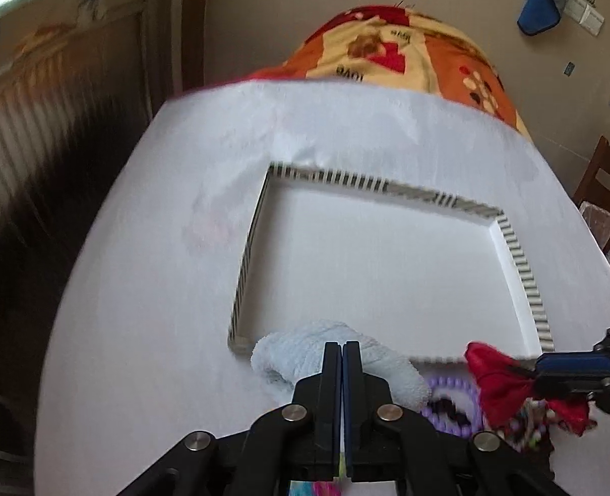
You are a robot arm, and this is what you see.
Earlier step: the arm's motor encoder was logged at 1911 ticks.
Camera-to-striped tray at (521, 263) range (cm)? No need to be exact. 33 centimetres.
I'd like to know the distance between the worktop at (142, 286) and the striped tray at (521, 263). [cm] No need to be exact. 44 centimetres.
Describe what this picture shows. A black gripper is over a white table with an empty shallow tray, a fluffy pale item, a red fabric item and some beaded accessories, with a colourful orange patterned cloth behind.
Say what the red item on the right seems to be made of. It seems to be made of soft fabric.
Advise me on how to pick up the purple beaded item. Grip it gently and lift slowly so the beads don't snag on the things beside it.
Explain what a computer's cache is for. A cache keeps frequently used data close at hand so the computer can get to it faster.
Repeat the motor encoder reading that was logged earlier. The motor encoder was logged at 1911 ticks.
